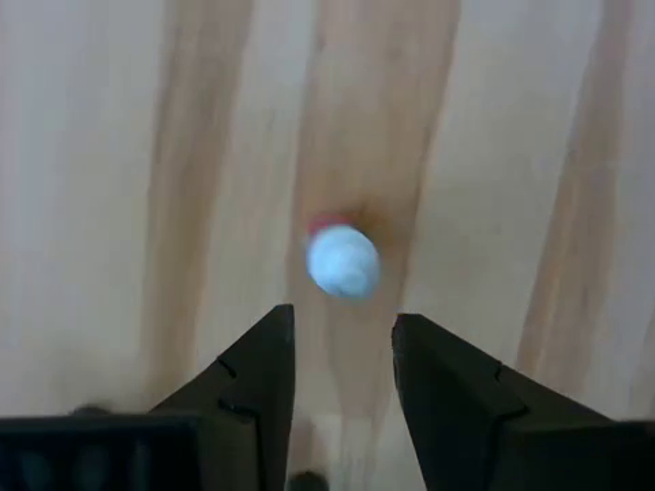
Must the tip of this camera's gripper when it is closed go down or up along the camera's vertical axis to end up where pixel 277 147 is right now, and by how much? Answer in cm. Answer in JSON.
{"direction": "up", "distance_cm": 5.0}

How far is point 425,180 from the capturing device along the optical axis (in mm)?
144

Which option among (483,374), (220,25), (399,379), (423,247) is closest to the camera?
(483,374)

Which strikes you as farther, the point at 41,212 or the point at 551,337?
the point at 551,337

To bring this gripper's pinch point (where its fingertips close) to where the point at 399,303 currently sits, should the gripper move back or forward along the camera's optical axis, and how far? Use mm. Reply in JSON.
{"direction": "forward", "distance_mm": 42}

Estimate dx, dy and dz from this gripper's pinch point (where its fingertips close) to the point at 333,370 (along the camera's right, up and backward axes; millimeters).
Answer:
(-3, -24, -46)

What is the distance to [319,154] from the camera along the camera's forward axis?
5.47 inches

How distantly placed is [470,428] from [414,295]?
0.083 metres

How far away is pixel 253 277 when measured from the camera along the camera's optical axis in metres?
0.145

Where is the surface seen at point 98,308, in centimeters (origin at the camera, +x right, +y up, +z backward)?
(-7.6, -2.1, -14.2)

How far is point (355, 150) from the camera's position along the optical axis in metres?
0.140

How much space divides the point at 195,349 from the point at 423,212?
90 mm

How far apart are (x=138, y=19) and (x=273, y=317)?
0.316 feet

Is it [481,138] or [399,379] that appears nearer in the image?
[399,379]

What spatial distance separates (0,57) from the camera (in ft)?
0.406

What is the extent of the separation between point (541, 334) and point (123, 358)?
5.76 inches

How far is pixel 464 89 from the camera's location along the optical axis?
0.139 metres

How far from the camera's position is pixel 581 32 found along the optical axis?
13.9 cm

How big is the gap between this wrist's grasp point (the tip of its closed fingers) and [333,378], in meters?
0.054

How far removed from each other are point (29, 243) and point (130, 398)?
6.2cm

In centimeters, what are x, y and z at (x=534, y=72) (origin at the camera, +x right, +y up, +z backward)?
(6.4, 5.4, -14.0)

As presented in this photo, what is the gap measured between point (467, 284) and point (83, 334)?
0.131 m

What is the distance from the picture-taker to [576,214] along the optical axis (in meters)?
0.151

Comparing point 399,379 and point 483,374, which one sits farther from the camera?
point 399,379

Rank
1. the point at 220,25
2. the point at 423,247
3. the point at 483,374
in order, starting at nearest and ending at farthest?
1. the point at 483,374
2. the point at 220,25
3. the point at 423,247

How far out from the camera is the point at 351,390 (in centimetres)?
15.8

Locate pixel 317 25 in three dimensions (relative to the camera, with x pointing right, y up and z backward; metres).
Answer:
(-0.003, 0.065, -0.131)
